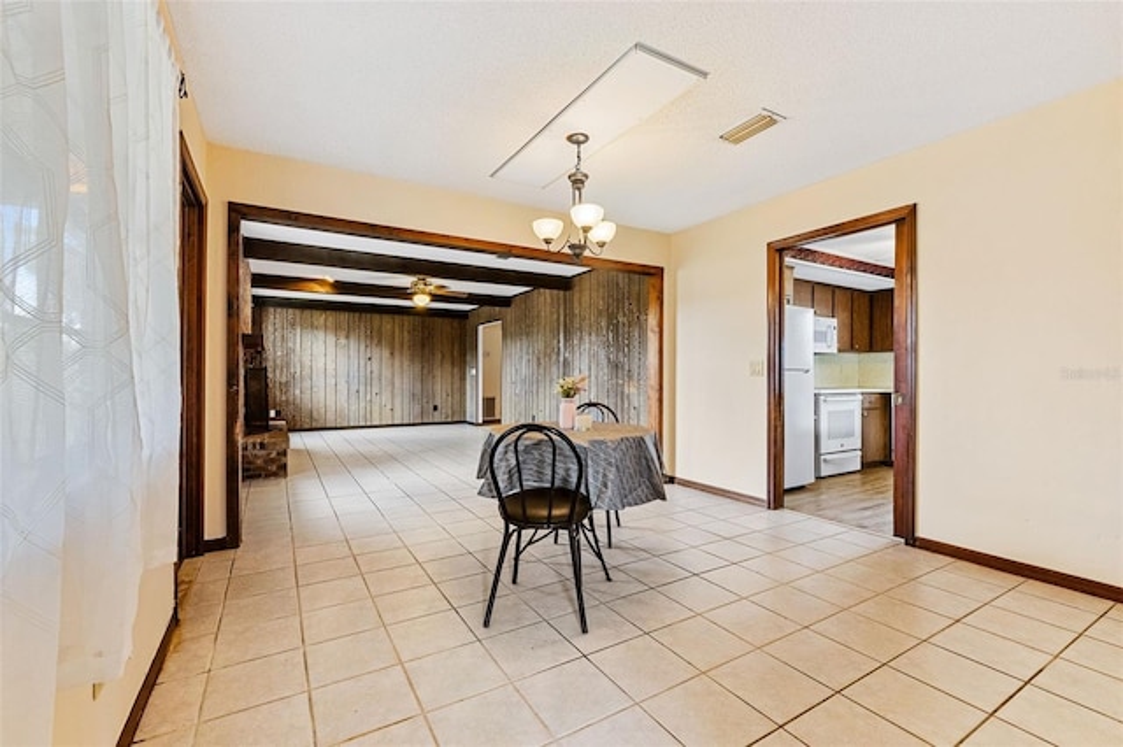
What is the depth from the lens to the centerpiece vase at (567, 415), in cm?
295.1
